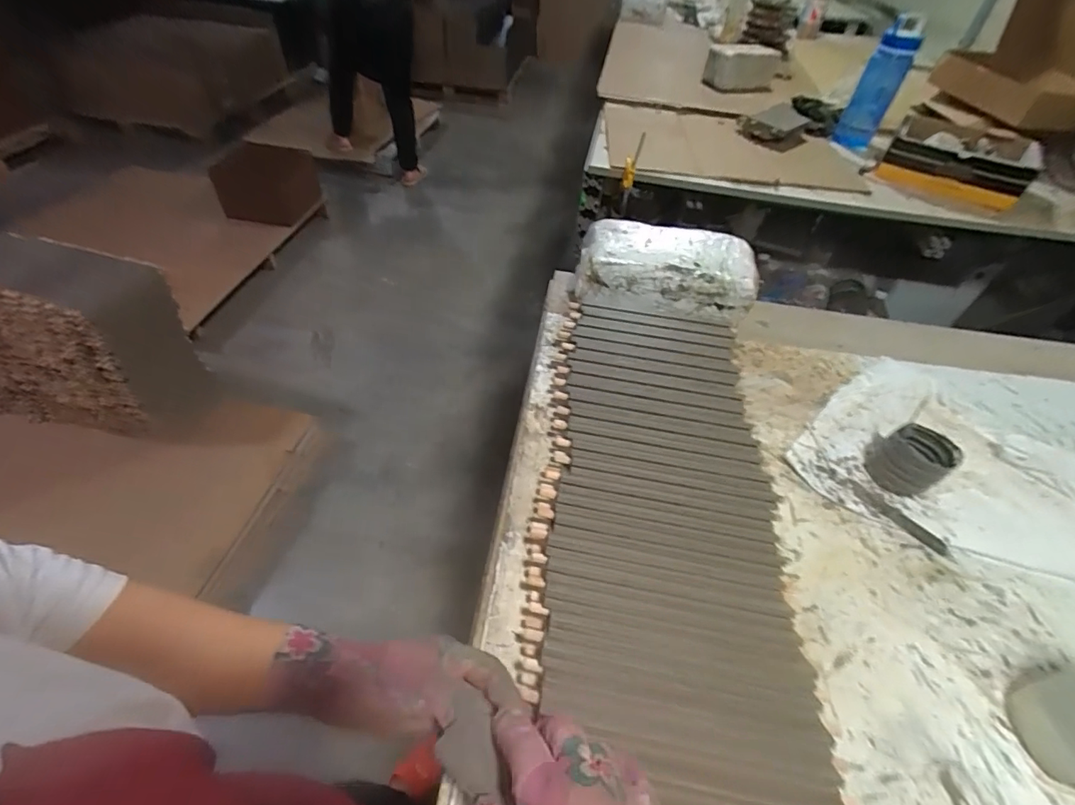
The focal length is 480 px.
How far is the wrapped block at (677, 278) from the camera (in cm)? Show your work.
Edges: (579, 256), (758, 284)
Real size ~ 26.1 cm
Apparent size = sqrt((758 - 579)**2 + (284 - 256)**2) = 181 px
Depth = focal length * real size / apparent size = 480 * 26.1 / 181 = 69.2 cm
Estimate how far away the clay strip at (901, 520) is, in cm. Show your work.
Edges: (852, 485), (950, 553)
Real size ~ 12.8 cm
Apparent size = sqrt((950 - 852)**2 + (553 - 485)**2) = 119 px
Depth = focal length * real size / apparent size = 480 * 12.8 / 119 = 51.6 cm
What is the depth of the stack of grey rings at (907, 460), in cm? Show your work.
Edges: (864, 459), (962, 459)
Real size ~ 10.9 cm
Apparent size = 962 - 864 = 98 px
Depth = focal length * real size / apparent size = 480 * 10.9 / 98 = 53.4 cm
